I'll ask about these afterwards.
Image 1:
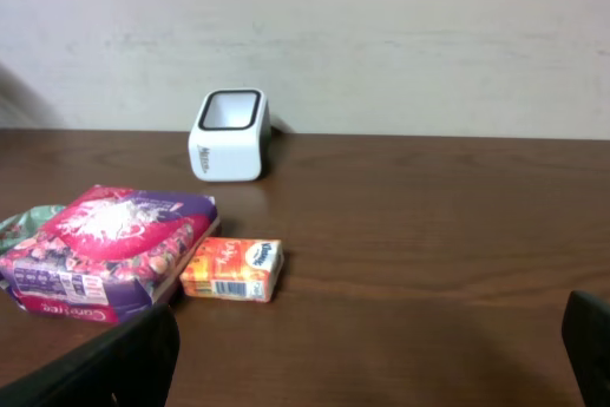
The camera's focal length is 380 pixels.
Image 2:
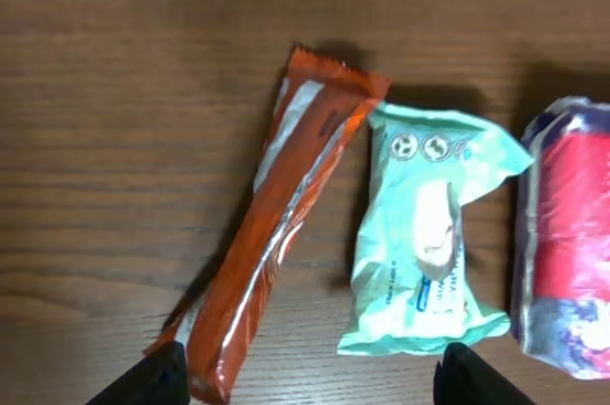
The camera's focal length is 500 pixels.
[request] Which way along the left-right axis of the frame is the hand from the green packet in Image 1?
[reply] right
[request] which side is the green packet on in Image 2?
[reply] right
